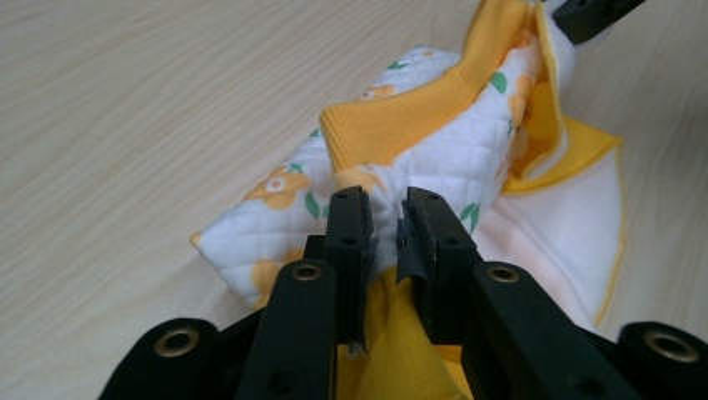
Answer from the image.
[request] How far is the quilted cloth seen at (433, 157) to the point at (137, 109), in mm? Don't guess: give "skip" if it isn't shown.
[reply] 197
[request] So how far away from us is the point at (181, 237) in this picture, in mm?
[reply] 179
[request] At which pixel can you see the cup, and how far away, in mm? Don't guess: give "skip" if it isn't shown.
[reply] skip
